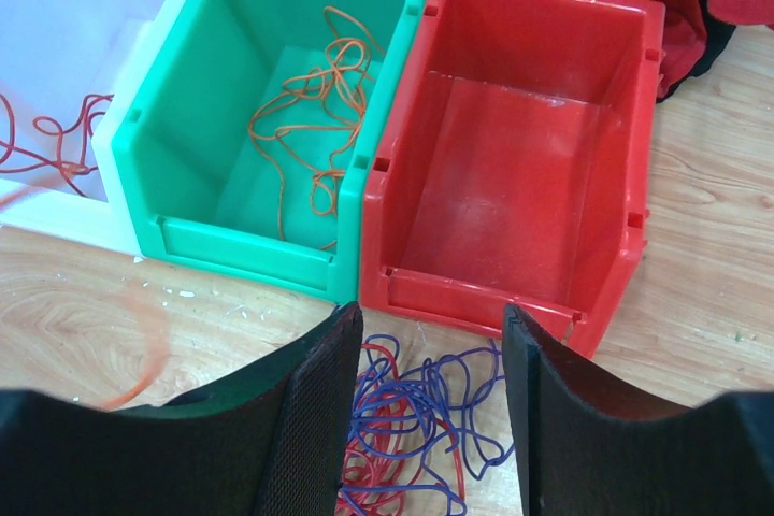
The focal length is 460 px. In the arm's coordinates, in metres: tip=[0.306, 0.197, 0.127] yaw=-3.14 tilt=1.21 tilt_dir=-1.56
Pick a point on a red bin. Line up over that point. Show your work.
Red bin: at (504, 196)
Spot straight below the gripper: (444, 359)
Error right in the image: about 0.036 m
Error up in the image: about 0.098 m
Image right, in the arm's axes = (cos(yaw), sin(yaw)) = (cos(-3.14), sin(-3.14)) = (-1.000, -0.002)
Image up, in the arm's axes = (-sin(yaw), cos(yaw)) = (0.002, -1.000)
Move = error right * image right + error up * image up = 0.036 * (-1.000, -0.002) + 0.098 * (0.002, -1.000) = (-0.036, -0.098) m
Target = tip + move = (0.306, 0.197) + (-0.036, -0.098) = (0.270, 0.099) m
Distance to move = sqrt((-0.036)^2 + (-0.098)^2) = 0.104 m
Lined up before the move (within 0.02 m)? 0.104 >= 0.02, so no
